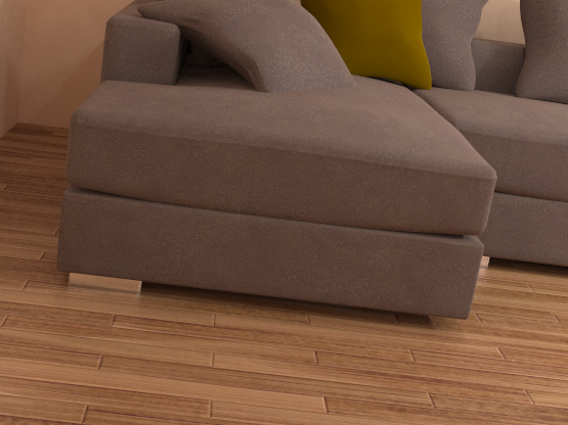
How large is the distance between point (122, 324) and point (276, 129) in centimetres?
72

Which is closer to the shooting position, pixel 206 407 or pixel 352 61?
pixel 206 407

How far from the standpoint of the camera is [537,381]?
260cm

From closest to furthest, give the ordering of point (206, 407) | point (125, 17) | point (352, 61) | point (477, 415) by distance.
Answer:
point (206, 407) → point (477, 415) → point (125, 17) → point (352, 61)

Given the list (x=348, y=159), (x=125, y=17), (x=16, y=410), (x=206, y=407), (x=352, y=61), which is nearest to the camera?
(x=16, y=410)

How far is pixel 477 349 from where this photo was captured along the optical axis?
2.75 m

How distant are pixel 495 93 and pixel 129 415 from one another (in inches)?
104

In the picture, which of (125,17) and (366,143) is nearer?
(366,143)

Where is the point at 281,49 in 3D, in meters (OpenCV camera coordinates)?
(-0.01, -0.57, 3.16)

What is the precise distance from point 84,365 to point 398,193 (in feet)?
3.37

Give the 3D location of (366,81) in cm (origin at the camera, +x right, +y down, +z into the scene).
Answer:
(34, -54, 372)

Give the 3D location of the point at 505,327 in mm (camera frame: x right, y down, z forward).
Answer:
(702, 365, 2951)

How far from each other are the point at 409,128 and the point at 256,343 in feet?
2.84

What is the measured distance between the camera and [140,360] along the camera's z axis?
2354mm

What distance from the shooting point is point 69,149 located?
260cm

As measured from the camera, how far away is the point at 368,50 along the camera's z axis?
3.87 meters

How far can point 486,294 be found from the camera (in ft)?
10.5

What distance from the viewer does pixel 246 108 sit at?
9.17ft

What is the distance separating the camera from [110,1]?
4.49 meters

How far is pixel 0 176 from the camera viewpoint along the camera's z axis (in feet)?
12.2

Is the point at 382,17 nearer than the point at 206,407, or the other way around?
the point at 206,407

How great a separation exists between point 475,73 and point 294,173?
1.73 metres

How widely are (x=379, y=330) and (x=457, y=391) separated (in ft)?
1.23
